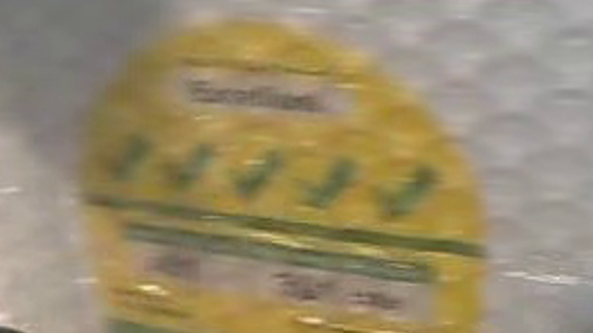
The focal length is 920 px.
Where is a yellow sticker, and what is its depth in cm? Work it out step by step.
Location: (286, 219)
Opposite edges: (80, 166), (487, 254)
Apparent size = √((487 - 80)² + (254 - 166)²) = 416 px
Physical size ≈ 7.8 cm
Distance = focal length · physical size / apparent size = 920 · 7.8 / 416 = 17.2 cm
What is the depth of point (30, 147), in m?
0.177
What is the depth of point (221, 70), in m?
0.153
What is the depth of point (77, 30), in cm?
15.9
